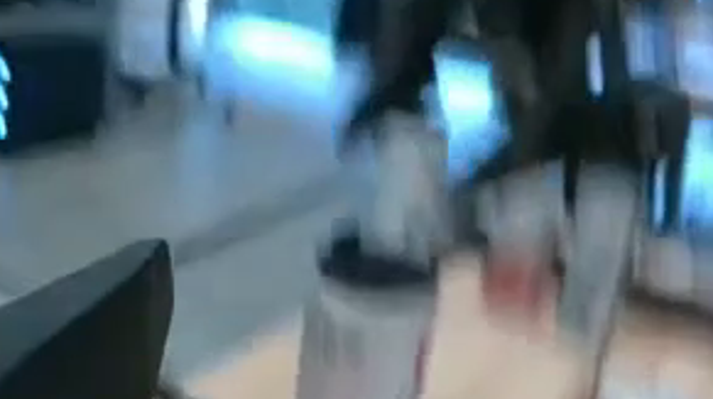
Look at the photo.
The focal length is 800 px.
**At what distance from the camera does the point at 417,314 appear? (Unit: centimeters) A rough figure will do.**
29 cm

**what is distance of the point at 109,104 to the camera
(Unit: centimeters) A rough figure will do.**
360 cm

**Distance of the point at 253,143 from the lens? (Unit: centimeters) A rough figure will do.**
387 cm

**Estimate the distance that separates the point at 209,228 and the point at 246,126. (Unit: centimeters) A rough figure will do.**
139 cm

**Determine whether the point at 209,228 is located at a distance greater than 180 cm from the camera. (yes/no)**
yes

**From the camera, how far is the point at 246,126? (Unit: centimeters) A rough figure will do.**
411 cm

